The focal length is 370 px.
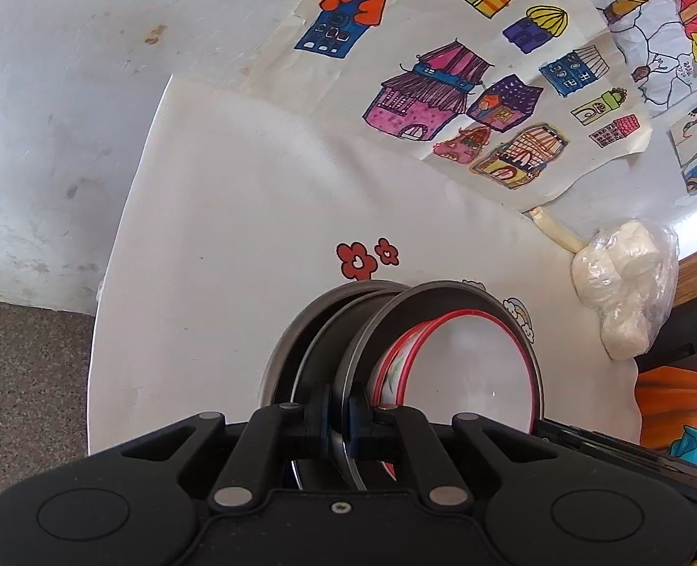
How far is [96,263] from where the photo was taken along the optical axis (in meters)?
0.461

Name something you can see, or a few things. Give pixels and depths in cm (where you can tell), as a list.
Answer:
- floor (8, 382)
- wider steel plate (288, 347): 16.0 cm
- steel bowl (440, 294): 16.6 cm
- pale stick (555, 230): 45.0 cm

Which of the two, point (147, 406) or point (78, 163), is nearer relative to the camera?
point (147, 406)

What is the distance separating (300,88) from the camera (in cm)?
25.8

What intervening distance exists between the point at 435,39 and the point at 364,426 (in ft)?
0.856

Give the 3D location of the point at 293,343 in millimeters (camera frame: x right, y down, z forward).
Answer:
(-24, 27, 162)

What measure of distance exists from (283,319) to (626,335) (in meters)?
0.505

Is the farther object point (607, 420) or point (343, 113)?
point (607, 420)

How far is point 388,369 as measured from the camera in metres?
0.140

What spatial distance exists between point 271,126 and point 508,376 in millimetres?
228

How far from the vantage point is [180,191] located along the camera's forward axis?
19.5 centimetres

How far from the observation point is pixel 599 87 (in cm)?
24.9

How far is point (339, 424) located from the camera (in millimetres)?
127

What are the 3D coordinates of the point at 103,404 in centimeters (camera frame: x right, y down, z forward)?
(-11.2, 5.4, 13.4)

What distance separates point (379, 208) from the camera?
282 mm

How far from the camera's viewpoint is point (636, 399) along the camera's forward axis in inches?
26.78

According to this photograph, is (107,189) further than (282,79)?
Yes

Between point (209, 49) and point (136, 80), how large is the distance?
66 mm
